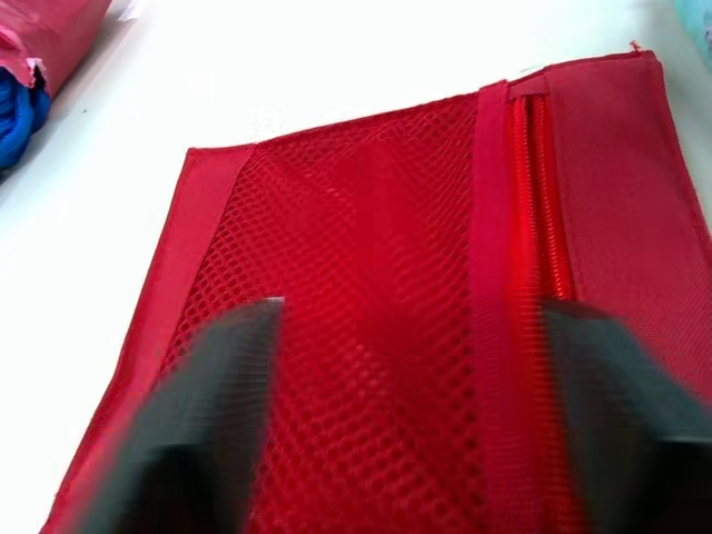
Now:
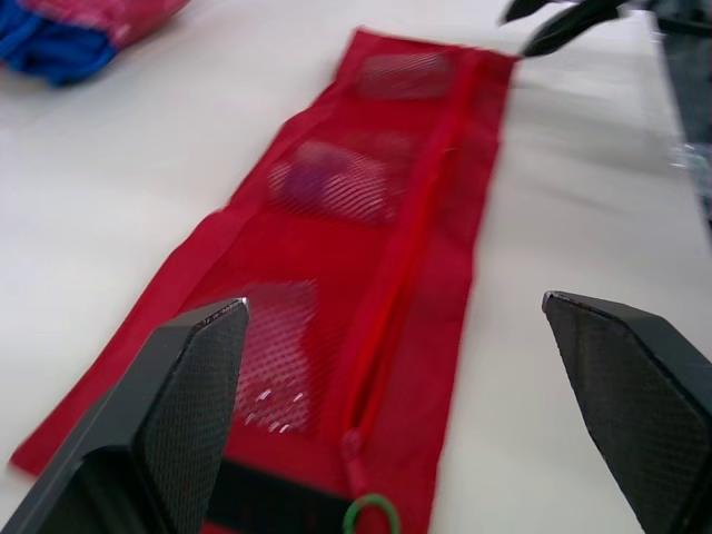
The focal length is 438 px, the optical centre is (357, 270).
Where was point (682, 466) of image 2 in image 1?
on the gripper
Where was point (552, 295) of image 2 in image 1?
on the gripper
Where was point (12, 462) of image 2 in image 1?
out of view
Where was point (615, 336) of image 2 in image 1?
on the gripper
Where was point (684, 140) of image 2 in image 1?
out of view
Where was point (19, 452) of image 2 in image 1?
out of view
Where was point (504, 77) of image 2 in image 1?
out of view
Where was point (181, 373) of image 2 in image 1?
on the gripper
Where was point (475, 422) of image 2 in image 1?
out of view
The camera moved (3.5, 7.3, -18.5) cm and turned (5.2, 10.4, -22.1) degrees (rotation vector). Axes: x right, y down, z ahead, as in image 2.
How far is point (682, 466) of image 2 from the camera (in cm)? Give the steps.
Match in image 1: it moves with the camera, so can't triangulate
Depth by eye ~ 6.0 cm
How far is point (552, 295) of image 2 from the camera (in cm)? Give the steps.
Match in image 1: it moves with the camera, so can't triangulate
Depth by eye ~ 9.8 cm
